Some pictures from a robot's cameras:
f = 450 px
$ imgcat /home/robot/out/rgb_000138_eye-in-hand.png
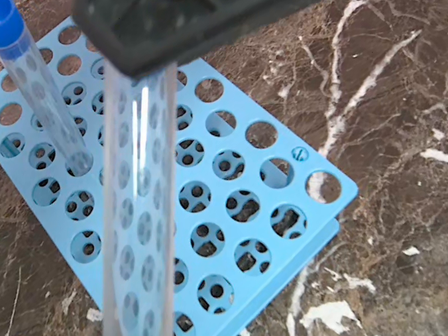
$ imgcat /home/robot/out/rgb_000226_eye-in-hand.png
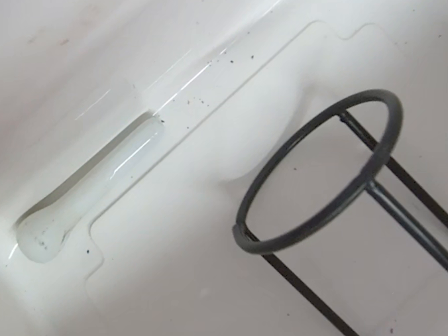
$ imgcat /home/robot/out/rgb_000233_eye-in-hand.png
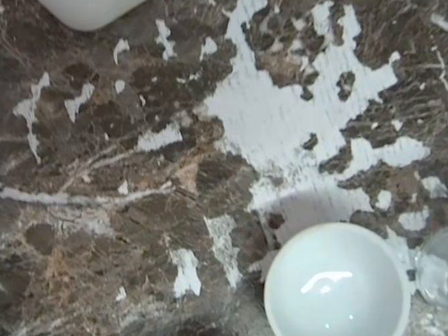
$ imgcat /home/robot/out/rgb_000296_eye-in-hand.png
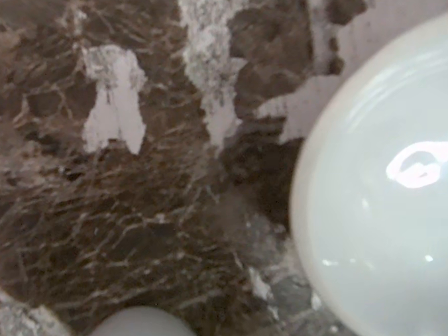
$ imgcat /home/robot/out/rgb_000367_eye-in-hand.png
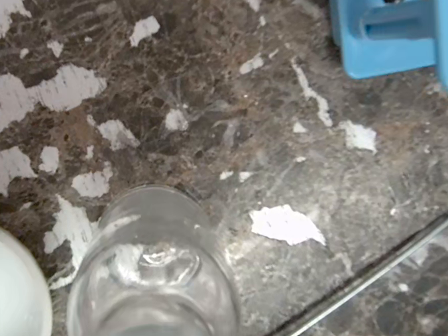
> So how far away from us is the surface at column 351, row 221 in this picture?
17.2 cm.
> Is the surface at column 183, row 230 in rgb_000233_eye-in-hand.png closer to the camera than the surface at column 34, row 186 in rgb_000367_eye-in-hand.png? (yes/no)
No.
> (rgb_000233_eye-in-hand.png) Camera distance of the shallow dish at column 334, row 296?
23.0 cm.
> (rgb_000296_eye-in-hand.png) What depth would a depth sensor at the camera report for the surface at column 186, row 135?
10.2 cm.
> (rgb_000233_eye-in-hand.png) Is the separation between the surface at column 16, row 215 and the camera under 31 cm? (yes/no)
Yes.
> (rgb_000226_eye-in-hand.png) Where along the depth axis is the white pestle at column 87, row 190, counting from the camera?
23.6 cm.
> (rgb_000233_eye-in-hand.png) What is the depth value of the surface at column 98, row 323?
23.1 cm.
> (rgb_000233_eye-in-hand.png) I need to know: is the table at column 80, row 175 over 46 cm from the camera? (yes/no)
No.
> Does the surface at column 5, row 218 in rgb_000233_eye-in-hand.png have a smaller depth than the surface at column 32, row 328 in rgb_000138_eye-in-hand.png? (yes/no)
Yes.
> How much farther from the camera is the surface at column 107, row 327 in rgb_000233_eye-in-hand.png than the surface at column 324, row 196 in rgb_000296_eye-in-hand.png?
14.4 cm.
